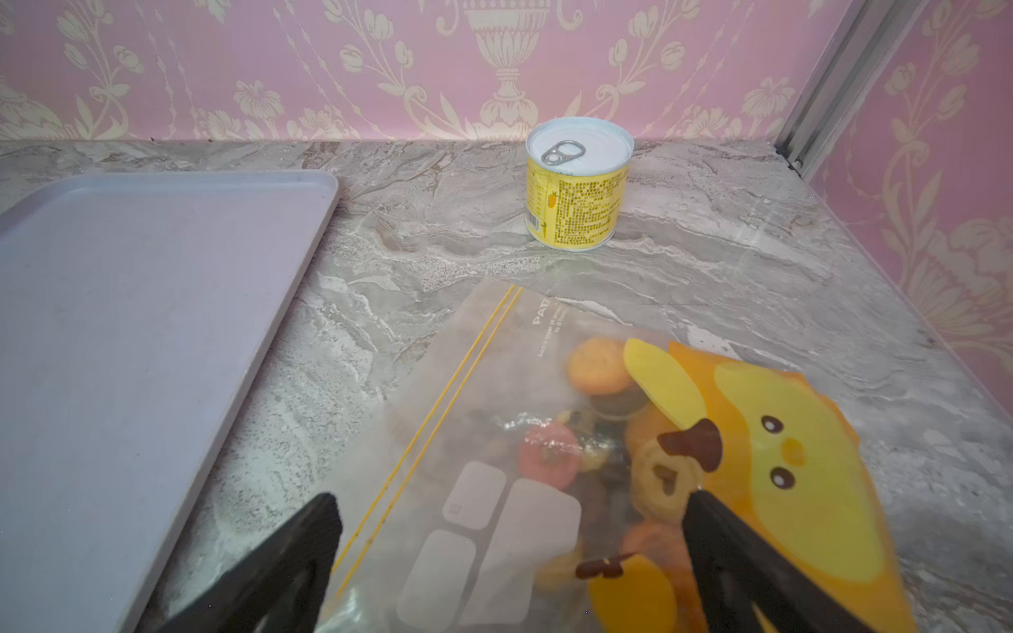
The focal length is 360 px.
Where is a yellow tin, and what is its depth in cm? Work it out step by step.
Pixel: (578, 148)
Opposite edges: (527, 184), (625, 184)
Apparent span = 625 − 527 = 98 px
True span ≈ 6.7 cm
Depth = focal length × true span ÷ apparent span = 360 × 6.7 ÷ 98 = 24.6 cm
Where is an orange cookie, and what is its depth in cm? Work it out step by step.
Pixel: (596, 370)
Opposite edges: (567, 374), (623, 361)
Apparent span = √((623 − 567)² + (374 − 361)²) = 57 px
True span ≈ 3.2 cm
Depth = focal length × true span ÷ apparent span = 360 × 3.2 ÷ 57 = 20.2 cm
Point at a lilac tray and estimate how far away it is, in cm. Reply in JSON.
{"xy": [153, 269], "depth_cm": 26.3}
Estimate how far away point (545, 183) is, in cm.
24.2
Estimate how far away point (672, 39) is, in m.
0.344
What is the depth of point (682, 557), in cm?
12.2
